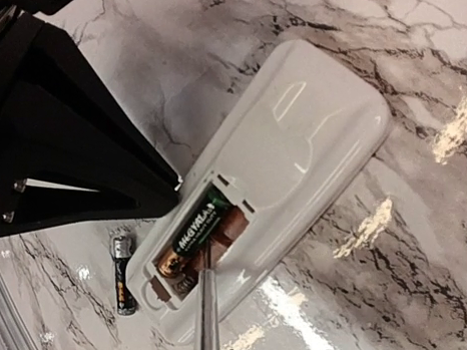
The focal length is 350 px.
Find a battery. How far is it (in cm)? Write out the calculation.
Pixel: (212, 207)
Opposite edges: (182, 227), (203, 242)
Size in the image = sqrt((203 - 182)^2 + (242 - 227)^2) = 26 px
Actual size ≈ 1.0 cm
Distance from the camera = focal length * actual size / size in the image = 350 * 1.0 / 26 = 13.5 cm
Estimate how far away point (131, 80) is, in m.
0.174
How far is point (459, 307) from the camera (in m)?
0.091
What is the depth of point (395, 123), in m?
0.104
